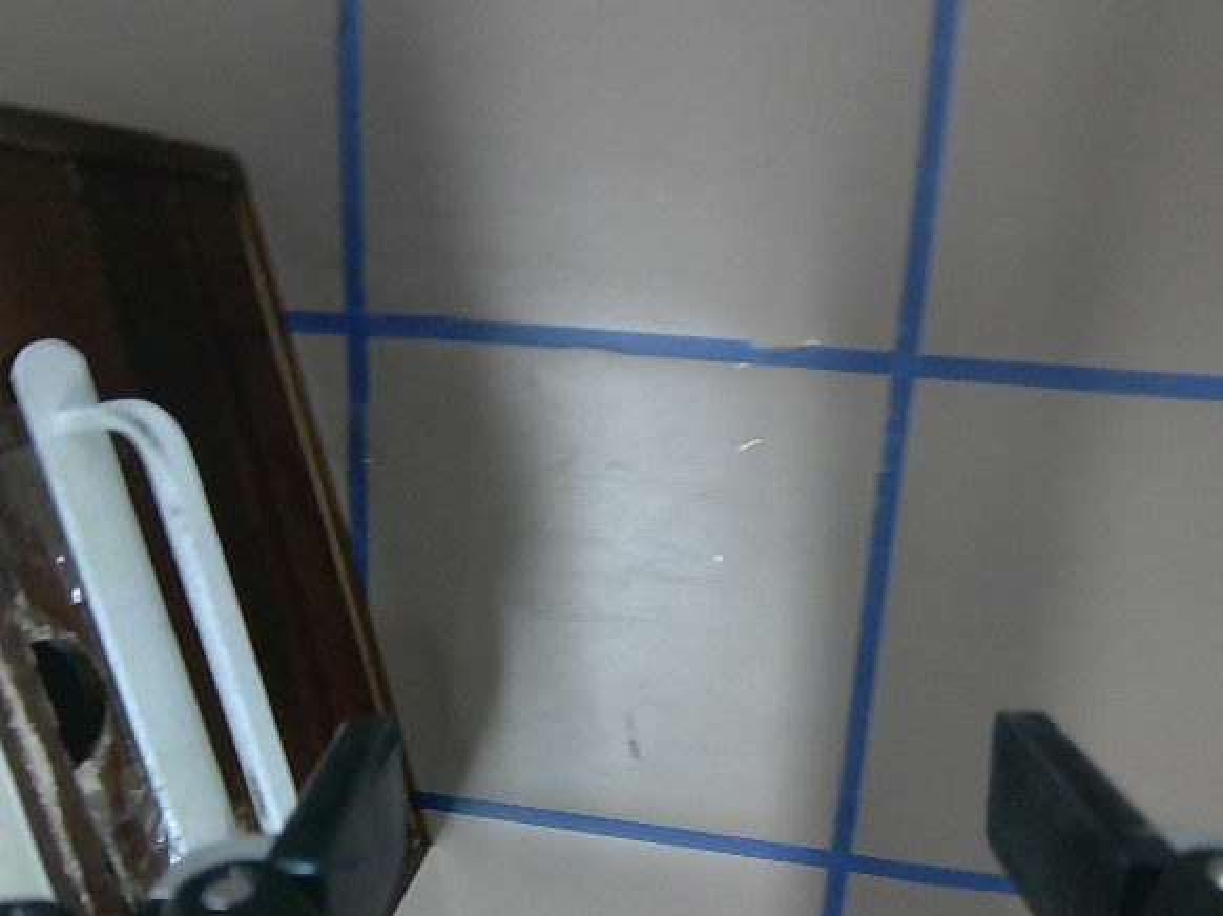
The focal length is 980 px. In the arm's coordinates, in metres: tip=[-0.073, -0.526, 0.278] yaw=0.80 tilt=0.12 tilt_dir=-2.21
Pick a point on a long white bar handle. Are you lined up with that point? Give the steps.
Long white bar handle: pixel (70, 425)
Where the gripper would land: (739, 450)
Gap right in the image ≈ -0.190 m
Gap up in the image ≈ 0.035 m
Image right, in the arm's axes = (cos(yaw), sin(yaw)) = (cos(0.80), sin(0.80)) = (0.697, 0.717)
Image up, in the arm's axes = (-sin(yaw), cos(yaw)) = (-0.717, 0.697)
Move = gap right × image right + gap up × image up = -0.190 × (0.697, 0.717) + 0.035 × (-0.717, 0.697) = (-0.158, -0.112) m
Target = tip + move = (-0.073, -0.526) + (-0.158, -0.112) = (-0.231, -0.638) m
Length of the move = √((-0.158)² + (-0.112)²) = 0.194 m
Lined up (within 0.02 m)? 0.194 ≥ 0.02, so no
